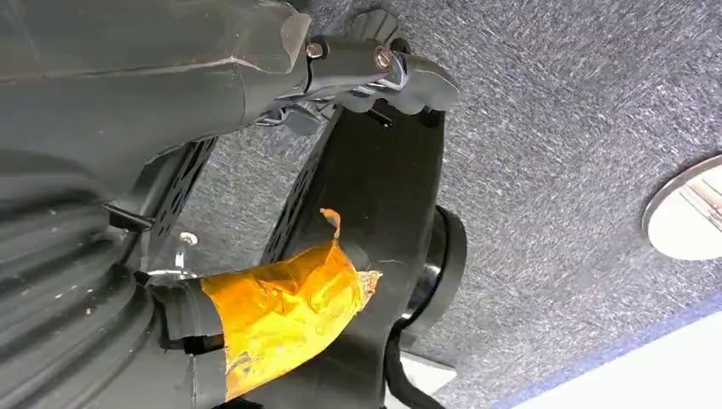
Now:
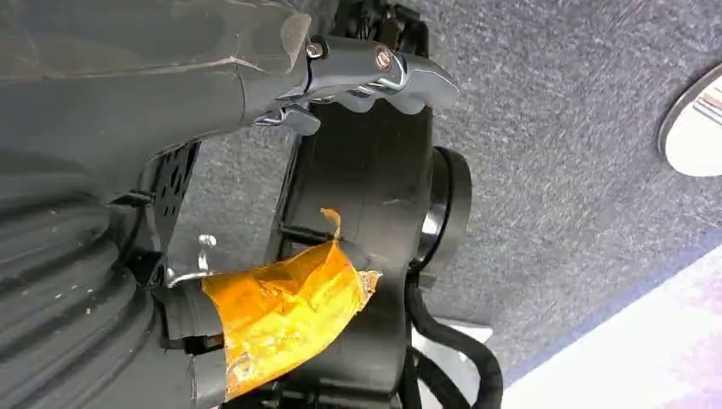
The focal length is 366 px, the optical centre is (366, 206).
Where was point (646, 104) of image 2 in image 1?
[636, 182]
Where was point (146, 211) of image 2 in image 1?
[143, 235]
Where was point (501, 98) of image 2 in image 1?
[502, 152]
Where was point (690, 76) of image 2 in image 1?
[681, 164]
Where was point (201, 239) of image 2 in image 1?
[182, 236]
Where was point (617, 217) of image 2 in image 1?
[594, 284]
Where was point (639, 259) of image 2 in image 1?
[609, 327]
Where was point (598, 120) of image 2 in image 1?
[589, 189]
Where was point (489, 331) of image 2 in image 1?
[453, 373]
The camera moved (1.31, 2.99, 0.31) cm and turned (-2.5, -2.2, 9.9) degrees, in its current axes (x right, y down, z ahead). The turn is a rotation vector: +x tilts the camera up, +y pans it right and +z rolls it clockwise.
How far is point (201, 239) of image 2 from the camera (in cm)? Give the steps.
Same point in image 1: (182, 236)
Lens distortion: small
With the camera's turn undone = (182, 236) rotated by (2.5, 2.2, -9.9) degrees = (206, 249)
Disparity in y = 249 - 239 = 10 px
Pixels from centre = 249 - 206 = 43 px
Depth = (focal length * move down - pixels from centre * move ahead) / disparity = (366 * 2.99 - 43 * 0.31) / 10 = (1094.34 - 13.33) / 10 = 1081.01 / 10 = 108.1 cm
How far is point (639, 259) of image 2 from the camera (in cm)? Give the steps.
Same point in image 1: (609, 327)
Lens distortion: small
With the camera's turn undone = (609, 327) rotated by (2.5, 2.2, -9.9) degrees = (643, 267)
Disparity in y = 267 - 259 = 8 px, too small to triangulate
Depth by eye ≈ 123.2 cm
